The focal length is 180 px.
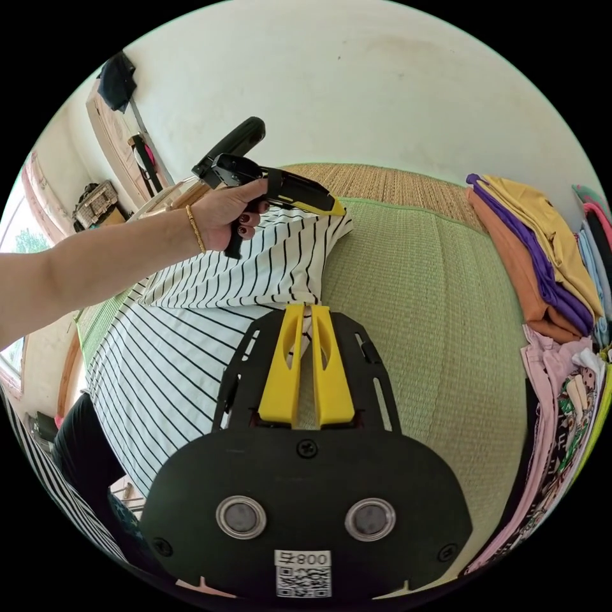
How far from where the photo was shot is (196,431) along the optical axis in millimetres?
173

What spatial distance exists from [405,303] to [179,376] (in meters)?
0.335

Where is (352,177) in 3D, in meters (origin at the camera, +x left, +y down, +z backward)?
(-0.120, -0.369, -0.412)

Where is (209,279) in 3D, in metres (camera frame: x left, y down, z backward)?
(0.174, -0.053, -0.282)

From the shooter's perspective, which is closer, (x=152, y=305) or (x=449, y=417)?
(x=449, y=417)

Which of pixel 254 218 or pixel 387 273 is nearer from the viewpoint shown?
pixel 254 218

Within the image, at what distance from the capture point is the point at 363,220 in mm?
308

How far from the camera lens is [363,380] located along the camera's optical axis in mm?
71

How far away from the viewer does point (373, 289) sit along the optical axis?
23.1cm

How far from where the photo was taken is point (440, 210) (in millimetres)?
304

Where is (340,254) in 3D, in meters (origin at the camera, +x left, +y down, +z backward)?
(-0.050, -0.088, -0.273)

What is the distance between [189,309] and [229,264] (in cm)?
10.5

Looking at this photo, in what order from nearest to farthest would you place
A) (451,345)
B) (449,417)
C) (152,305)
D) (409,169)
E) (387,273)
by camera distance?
(449,417)
(451,345)
(387,273)
(152,305)
(409,169)

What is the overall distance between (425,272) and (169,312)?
17.31 inches

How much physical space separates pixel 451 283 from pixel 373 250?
0.131 metres

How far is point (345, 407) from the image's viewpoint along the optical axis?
0.061m

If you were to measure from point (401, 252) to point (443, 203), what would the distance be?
0.839 feet

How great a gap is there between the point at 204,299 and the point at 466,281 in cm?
41.8

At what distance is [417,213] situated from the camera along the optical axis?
297 millimetres

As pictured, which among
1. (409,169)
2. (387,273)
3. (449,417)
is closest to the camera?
(449,417)

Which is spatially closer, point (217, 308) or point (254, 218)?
point (254, 218)

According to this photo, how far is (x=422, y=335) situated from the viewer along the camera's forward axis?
185 mm

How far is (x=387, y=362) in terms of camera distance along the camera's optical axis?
0.592 ft
